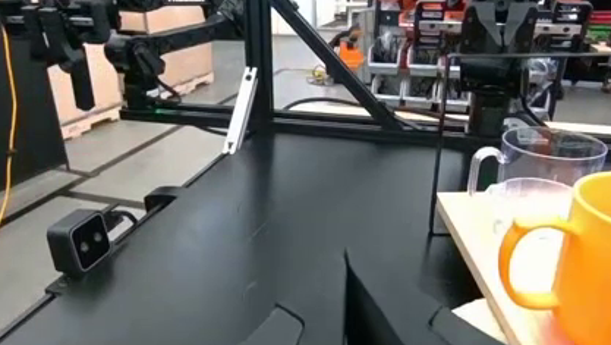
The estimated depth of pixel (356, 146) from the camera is 0.75 meters.
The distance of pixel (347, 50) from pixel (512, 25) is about 2.67 meters.
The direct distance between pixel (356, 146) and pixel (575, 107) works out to 3.48 meters.
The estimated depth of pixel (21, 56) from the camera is 2.73 meters.
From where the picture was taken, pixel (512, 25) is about 0.50 meters away.
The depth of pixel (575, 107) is 3.60 meters.
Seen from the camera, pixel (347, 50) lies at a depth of 3.10 meters.
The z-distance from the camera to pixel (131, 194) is 2.78 meters.
